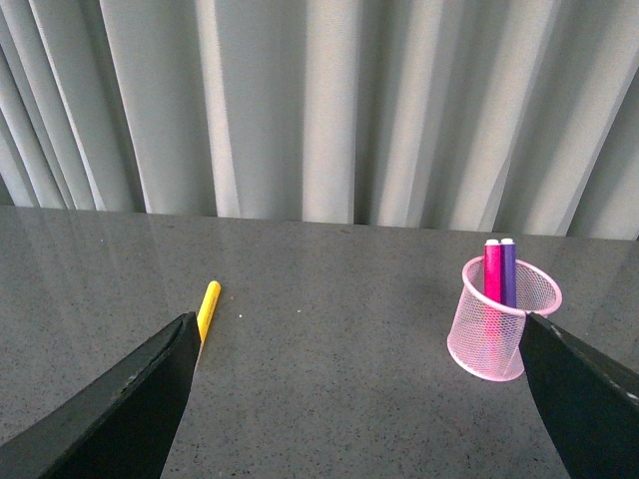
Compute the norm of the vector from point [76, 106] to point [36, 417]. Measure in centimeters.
42.6cm.

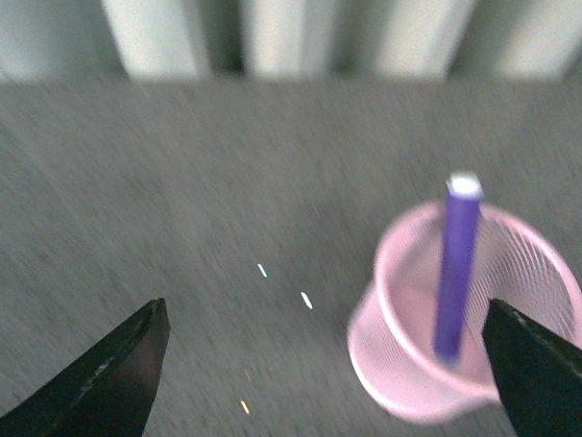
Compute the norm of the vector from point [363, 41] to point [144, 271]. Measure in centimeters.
30.9cm.

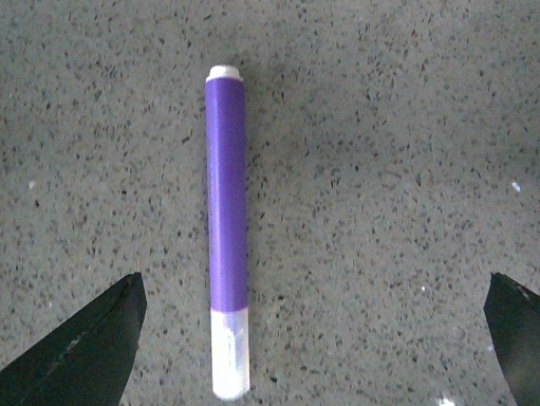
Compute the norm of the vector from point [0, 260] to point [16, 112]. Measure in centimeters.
6.2cm.

